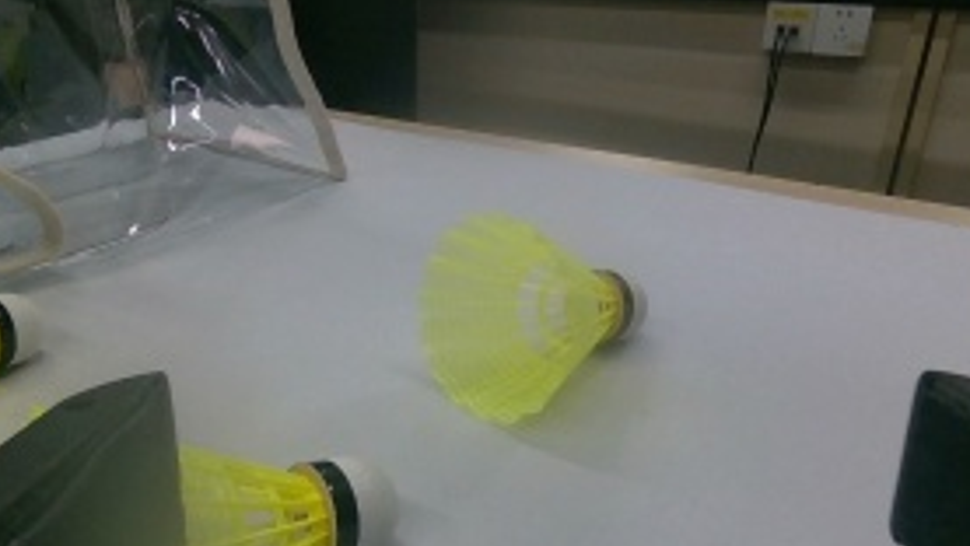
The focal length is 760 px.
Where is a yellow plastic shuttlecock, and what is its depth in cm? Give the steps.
Pixel: (499, 271)
Edges: (470, 407), (559, 248)
Span in pixels = √((559 − 470)² + (407 − 248)²) = 182 px
Real span ≈ 5.9 cm
Depth = focal length × real span / span in pixels = 760 × 5.9 / 182 = 24.6 cm
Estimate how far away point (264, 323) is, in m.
0.303
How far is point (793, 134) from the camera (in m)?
1.390
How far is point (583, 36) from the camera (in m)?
1.527
